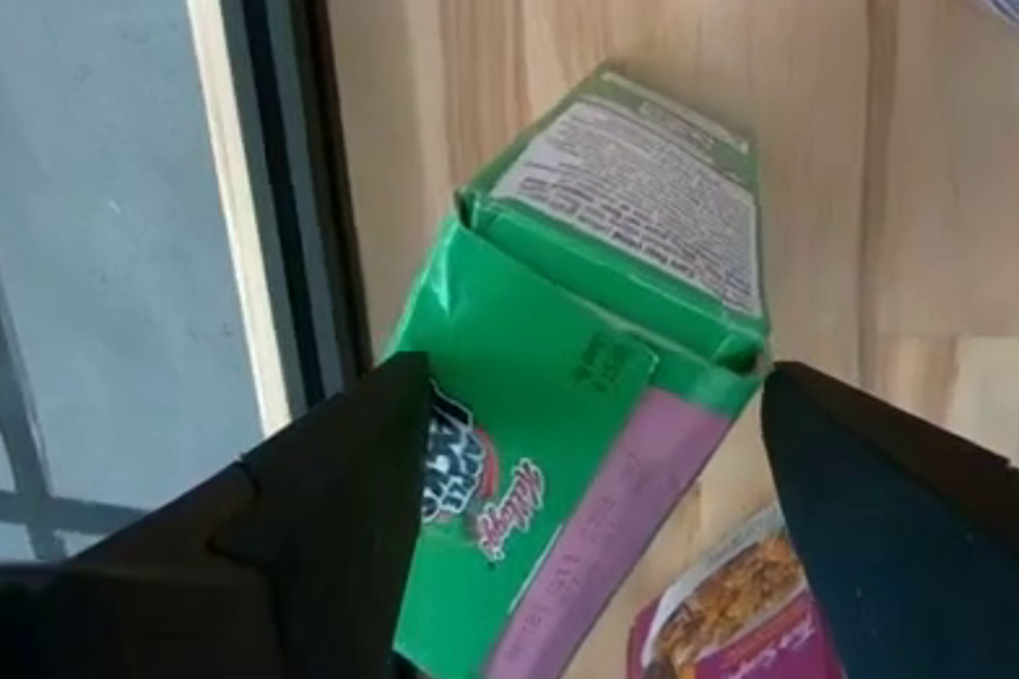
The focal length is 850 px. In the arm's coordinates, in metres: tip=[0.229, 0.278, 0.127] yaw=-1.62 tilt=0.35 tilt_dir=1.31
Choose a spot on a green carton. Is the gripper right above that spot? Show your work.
Green carton: at (586, 318)
Where the gripper would land: (599, 392)
Gap right in the image ≈ -0.001 m
Gap up in the image ≈ 0.012 m
Image right, in the arm's axes = (cos(yaw), sin(yaw)) = (cos(-1.62), sin(-1.62)) = (-0.049, -0.999)
Image up, in the arm's axes = (-sin(yaw), cos(yaw)) = (0.999, -0.049)
Move = gap right × image right + gap up × image up = -0.001 × (-0.049, -0.999) + 0.012 × (0.999, -0.049) = (0.012, 0.000) m
New position = tip + move = (0.229, 0.278) + (0.012, 0.000) = (0.241, 0.278) m
Distance to move = √(0.012² + 0.000²) = 0.012 m
Lined up (within 0.02 m)? 0.012 < 0.02, so yes
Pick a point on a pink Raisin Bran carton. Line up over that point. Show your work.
Pink Raisin Bran carton: at (731, 649)
Where the gripper would land: (599, 392)
Gap right in the image ≈ 0.015 m
Gap up in the image ≈ -0.100 m
Image right, in the arm's axes = (cos(yaw), sin(yaw)) = (cos(-1.62), sin(-1.62)) = (-0.049, -0.999)
Image up, in the arm's axes = (-sin(yaw), cos(yaw)) = (0.999, -0.049)
Move = gap right × image right + gap up × image up = 0.015 × (-0.049, -0.999) + (-0.100) × (0.999, -0.049) = (-0.101, -0.010) m
New position = tip + move = (0.229, 0.278) + (-0.101, -0.010) = (0.128, 0.268) m
Distance to move = √((-0.101)² + (-0.010)²) = 0.101 m
Already lined up (within 0.02 m)? 0.101 ≥ 0.02, so no
